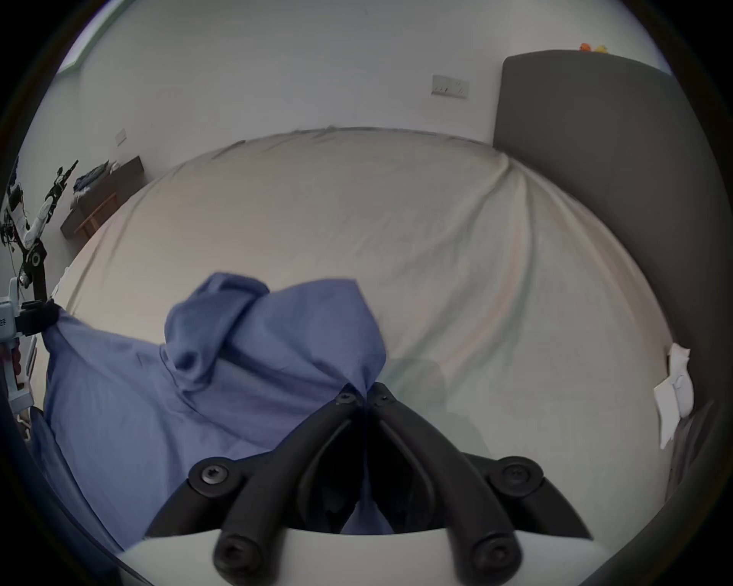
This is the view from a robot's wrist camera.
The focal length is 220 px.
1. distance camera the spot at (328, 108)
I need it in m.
0.771
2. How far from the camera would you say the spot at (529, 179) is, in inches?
17.1
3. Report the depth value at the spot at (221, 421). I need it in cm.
11.2
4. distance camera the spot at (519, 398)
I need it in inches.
4.7
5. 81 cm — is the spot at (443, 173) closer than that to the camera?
yep
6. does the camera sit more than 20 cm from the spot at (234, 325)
nope
